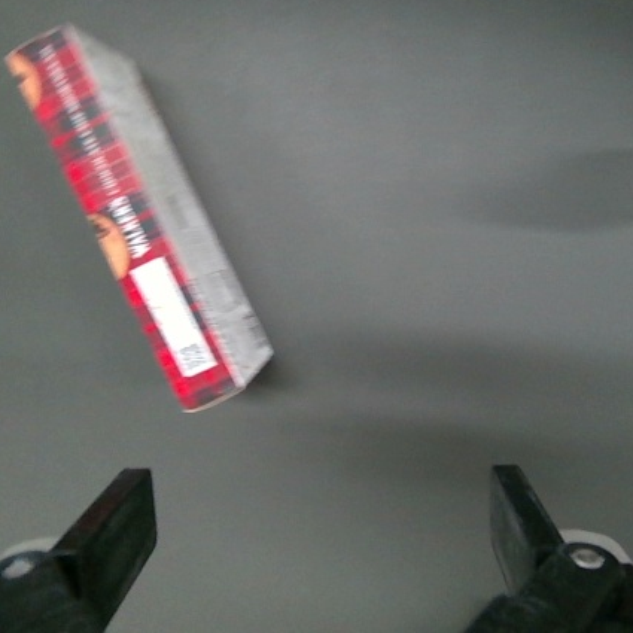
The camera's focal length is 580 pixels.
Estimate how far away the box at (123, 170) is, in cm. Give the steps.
Actual span ≈ 23.7 cm
Endpoints: (53, 30), (236, 392)
Span in pixels = √((236 − 53)² + (392 − 30)²) = 406 px
Distance from the camera = focal length × actual span ÷ span in pixels = 580 × 23.7 ÷ 406 = 33.9 cm
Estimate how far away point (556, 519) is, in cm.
43.1
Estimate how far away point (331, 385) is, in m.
0.435
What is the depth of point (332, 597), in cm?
45.2
